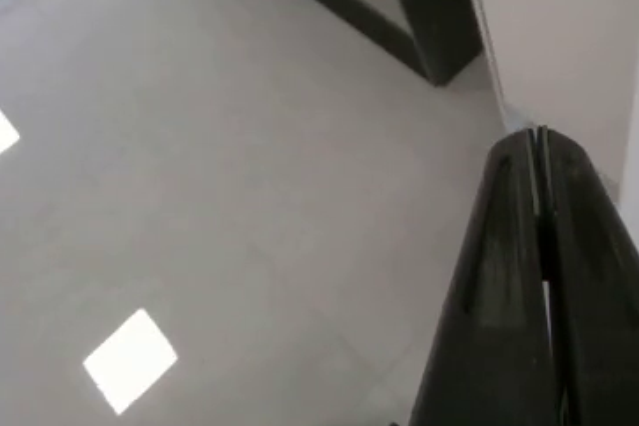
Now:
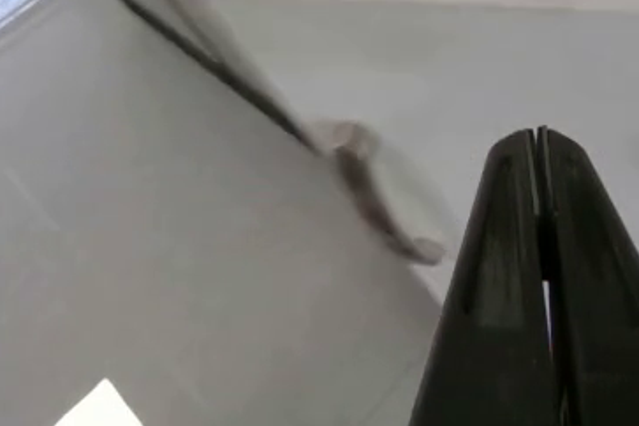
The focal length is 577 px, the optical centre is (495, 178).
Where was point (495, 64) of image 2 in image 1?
out of view
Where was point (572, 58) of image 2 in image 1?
out of view
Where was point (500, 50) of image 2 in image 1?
out of view
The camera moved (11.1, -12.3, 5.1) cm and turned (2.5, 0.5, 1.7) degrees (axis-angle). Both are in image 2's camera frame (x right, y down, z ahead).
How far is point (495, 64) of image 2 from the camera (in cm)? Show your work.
Same point in image 1: out of view, so can't triangulate
Depth by eye ≈ 16.4 cm
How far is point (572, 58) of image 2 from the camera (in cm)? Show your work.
Same point in image 1: out of view, so can't triangulate
Depth by eye ≈ 15.2 cm
